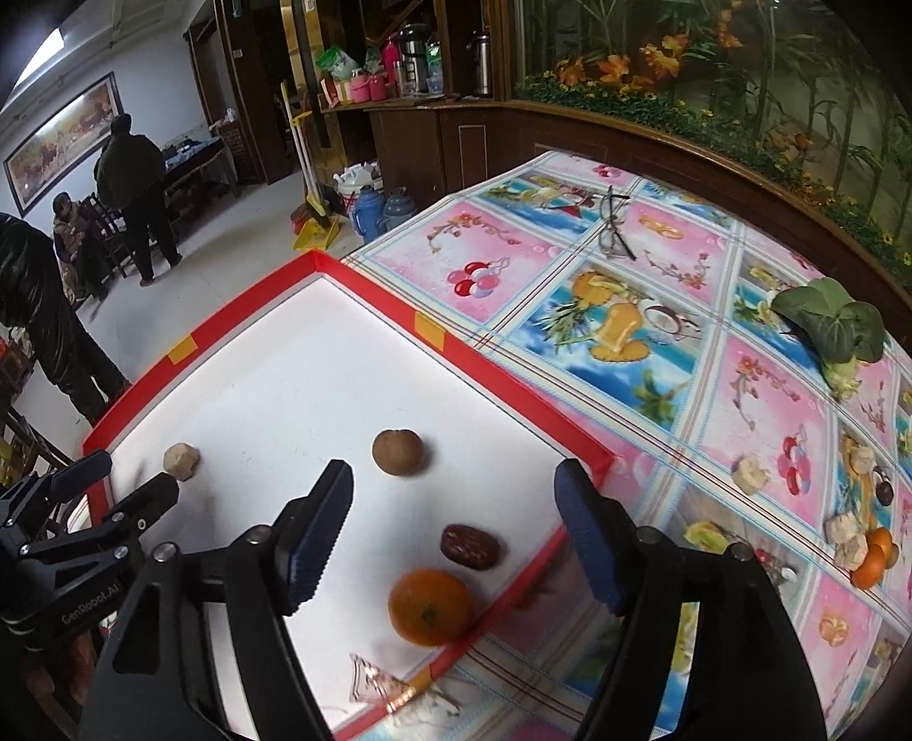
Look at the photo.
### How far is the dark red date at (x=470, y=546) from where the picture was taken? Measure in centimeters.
Estimated at 13.3 cm.

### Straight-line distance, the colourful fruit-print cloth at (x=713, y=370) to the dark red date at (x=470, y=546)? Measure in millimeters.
Around 200 mm.

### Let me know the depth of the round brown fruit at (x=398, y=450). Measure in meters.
About 0.155 m.

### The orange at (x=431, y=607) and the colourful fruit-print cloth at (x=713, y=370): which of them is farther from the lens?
That would be the colourful fruit-print cloth.

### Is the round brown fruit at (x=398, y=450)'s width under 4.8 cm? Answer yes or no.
Yes.

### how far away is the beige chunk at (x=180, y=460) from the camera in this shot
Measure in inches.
6.1 in or so.

